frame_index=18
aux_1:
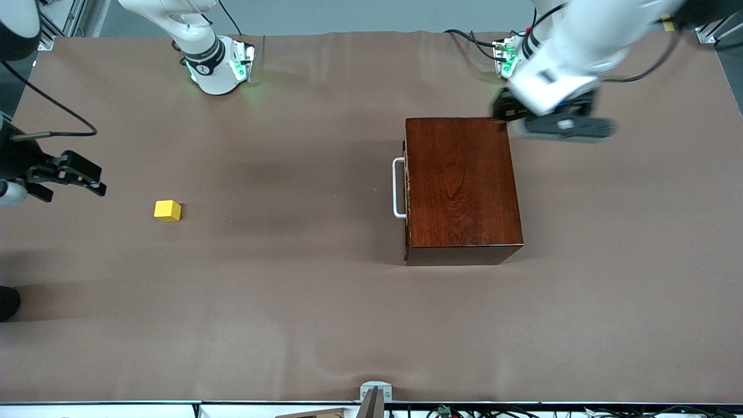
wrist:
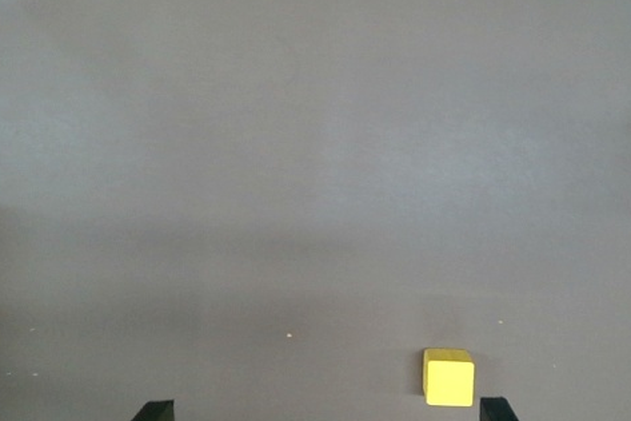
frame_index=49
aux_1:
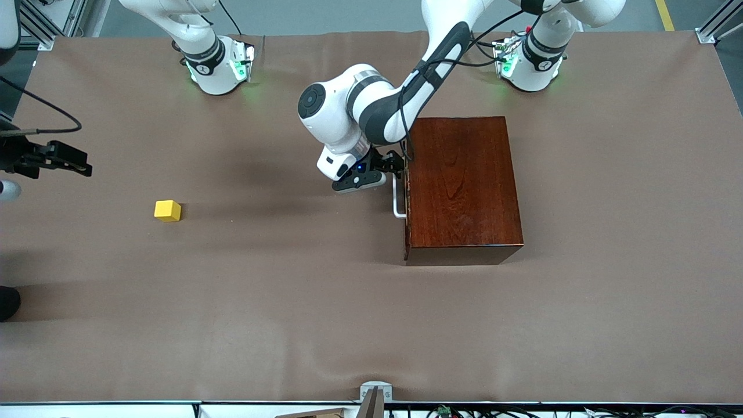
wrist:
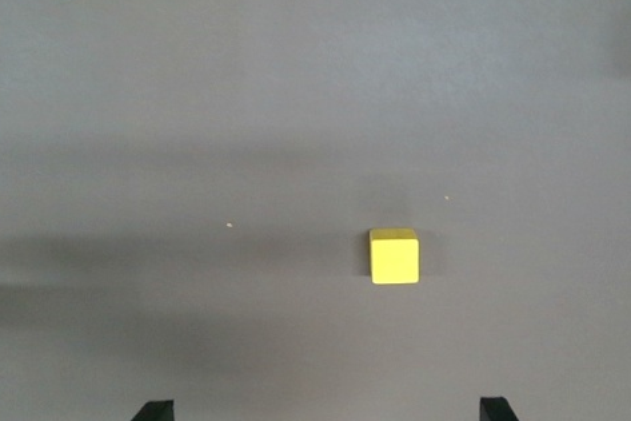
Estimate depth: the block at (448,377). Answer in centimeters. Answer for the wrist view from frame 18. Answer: 55.7
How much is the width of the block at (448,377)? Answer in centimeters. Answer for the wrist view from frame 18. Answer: 5.6
